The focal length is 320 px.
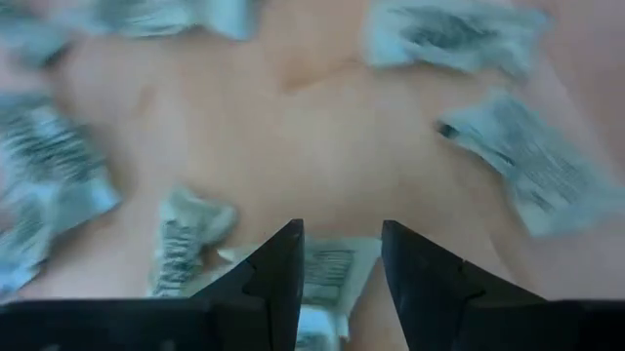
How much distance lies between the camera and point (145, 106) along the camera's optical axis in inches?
5.32

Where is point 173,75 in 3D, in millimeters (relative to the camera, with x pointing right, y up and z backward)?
(-61, 44, -134)

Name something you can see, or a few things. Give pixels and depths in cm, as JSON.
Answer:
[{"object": "table", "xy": [322, 136], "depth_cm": 12.0}, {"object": "Stevia sachet", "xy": [327, 273], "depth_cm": 11.2}]

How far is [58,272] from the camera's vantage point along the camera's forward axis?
0.136 m

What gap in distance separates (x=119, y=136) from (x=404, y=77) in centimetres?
12.1

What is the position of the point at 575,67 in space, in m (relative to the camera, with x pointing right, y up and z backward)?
(0.089, 0.038, -0.107)

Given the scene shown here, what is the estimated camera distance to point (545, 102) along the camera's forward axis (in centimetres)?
10.7

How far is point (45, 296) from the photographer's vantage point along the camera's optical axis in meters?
0.136

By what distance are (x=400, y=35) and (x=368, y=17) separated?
0.053ft

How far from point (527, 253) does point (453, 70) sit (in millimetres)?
68

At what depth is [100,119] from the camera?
13.9 cm

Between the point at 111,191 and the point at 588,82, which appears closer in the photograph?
the point at 588,82

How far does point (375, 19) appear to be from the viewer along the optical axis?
11.4 centimetres

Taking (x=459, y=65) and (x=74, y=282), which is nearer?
(x=459, y=65)

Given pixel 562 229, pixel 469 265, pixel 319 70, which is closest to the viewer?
pixel 469 265

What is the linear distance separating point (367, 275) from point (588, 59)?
4.14 inches

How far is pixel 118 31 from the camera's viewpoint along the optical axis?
5.30 inches

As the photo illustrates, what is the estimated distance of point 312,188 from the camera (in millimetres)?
119
